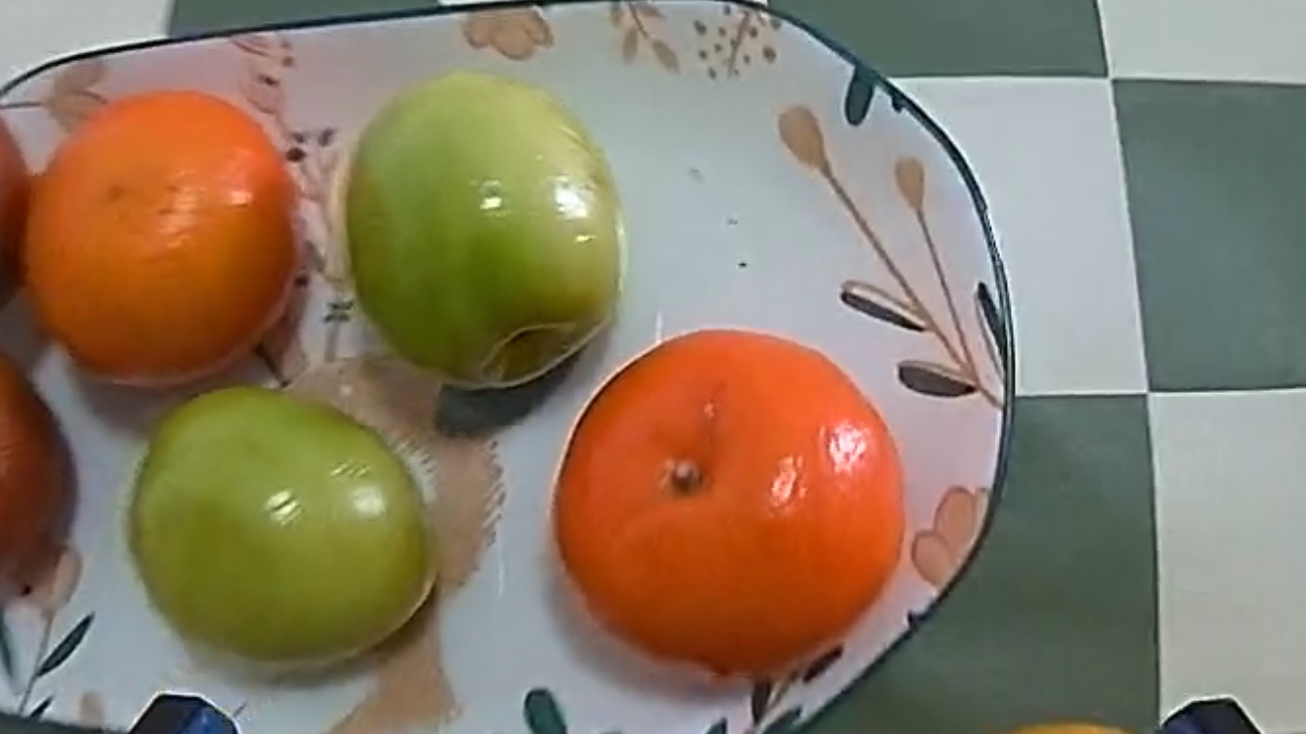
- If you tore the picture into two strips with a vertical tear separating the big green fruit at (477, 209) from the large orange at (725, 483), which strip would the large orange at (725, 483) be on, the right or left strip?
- right
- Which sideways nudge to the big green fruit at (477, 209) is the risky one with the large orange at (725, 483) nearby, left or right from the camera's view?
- right
